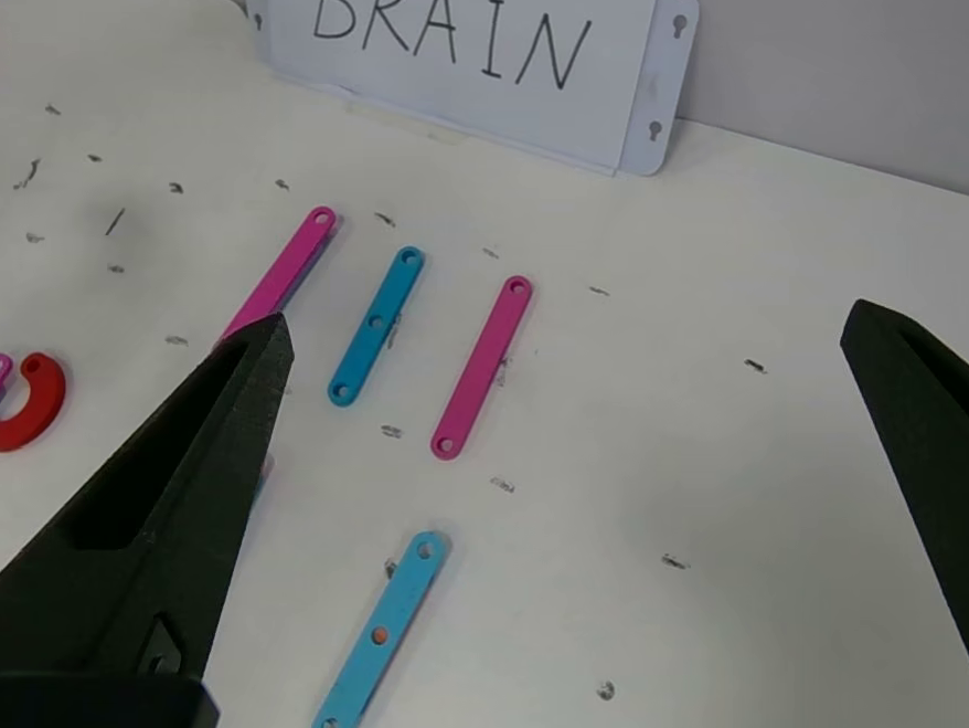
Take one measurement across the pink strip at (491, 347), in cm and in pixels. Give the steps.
Actual size ≈ 12.9 cm
Endpoints: (440, 457), (524, 277)
Size in pixels = √((524 − 440)² + (457 − 277)²) = 199 px
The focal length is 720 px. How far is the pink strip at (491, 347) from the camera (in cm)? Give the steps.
Depth = focal length × actual size ÷ size in pixels = 720 × 12.9 ÷ 199 = 46.7 cm
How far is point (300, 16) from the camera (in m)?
0.540
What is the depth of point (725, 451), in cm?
41.2
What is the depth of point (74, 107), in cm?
59.4
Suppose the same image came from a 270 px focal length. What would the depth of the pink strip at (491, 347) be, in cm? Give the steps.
Depth = focal length × actual size ÷ size in pixels = 270 × 12.9 ÷ 199 = 17.5 cm
